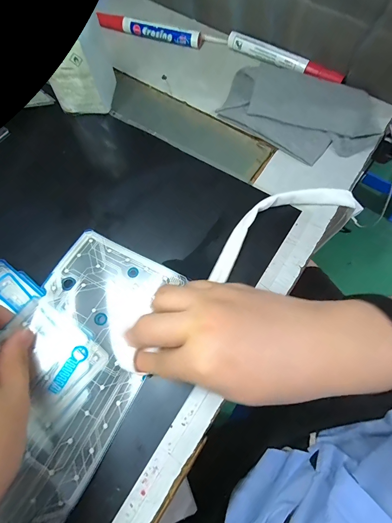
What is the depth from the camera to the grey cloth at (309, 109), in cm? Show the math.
Edge pixels: (234, 76), (374, 146)
Real span parallel to the image plane: about 16.5 cm
Apparent span = sqrt((374 - 234)^2 + (146 - 76)^2) = 157 px
Focal length: about 300 px
Distance from the camera = focal length * real span / apparent span = 300 * 16.5 / 157 = 31.5 cm
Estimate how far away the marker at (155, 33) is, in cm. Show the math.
Edge pixels: (97, 20), (200, 41)
Real span parallel to the image plane: about 12.6 cm
Apparent span = sqrt((200 - 97)^2 + (41 - 20)^2) = 105 px
Distance from the camera = focal length * real span / apparent span = 300 * 12.6 / 105 = 36.0 cm
